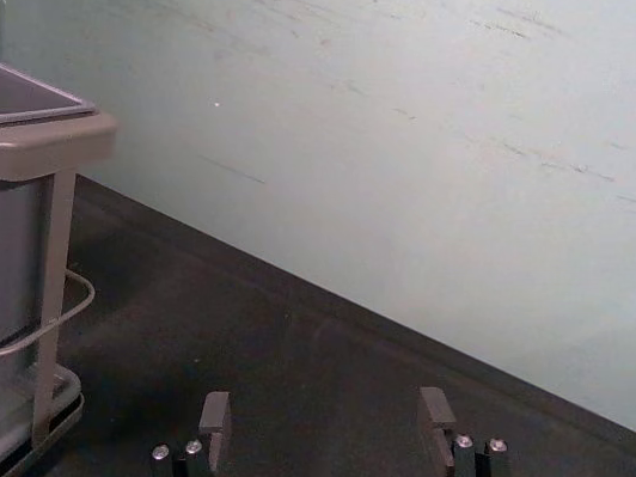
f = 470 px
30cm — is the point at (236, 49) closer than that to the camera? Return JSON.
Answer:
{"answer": false}
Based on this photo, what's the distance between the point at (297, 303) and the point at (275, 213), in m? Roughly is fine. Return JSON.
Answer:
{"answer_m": 0.36}
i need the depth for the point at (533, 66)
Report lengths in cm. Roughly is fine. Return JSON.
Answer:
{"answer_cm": 58}
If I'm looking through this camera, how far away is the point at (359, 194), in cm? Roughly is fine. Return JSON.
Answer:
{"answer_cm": 70}
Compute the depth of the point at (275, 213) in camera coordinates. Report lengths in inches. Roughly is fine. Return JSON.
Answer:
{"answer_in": 29}
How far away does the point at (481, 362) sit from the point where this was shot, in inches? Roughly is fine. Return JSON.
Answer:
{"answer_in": 16}
